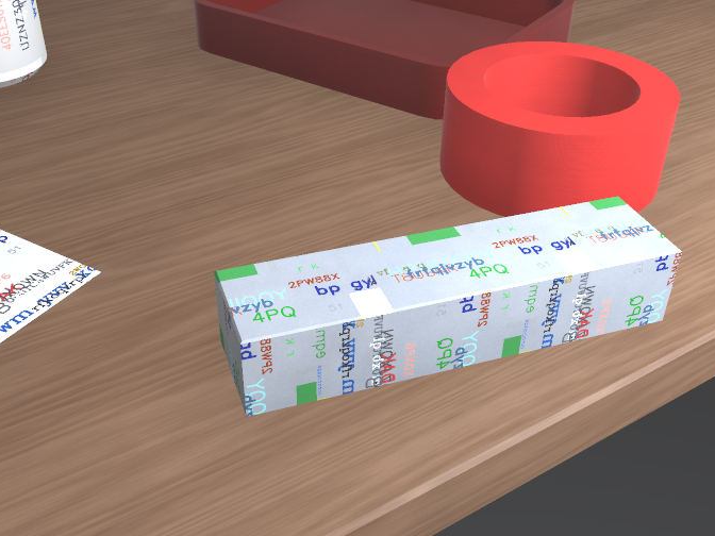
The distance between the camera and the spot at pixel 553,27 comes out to 556 millimetres.
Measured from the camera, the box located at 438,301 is 305 millimetres away.
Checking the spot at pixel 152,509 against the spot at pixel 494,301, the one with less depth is the spot at pixel 152,509.
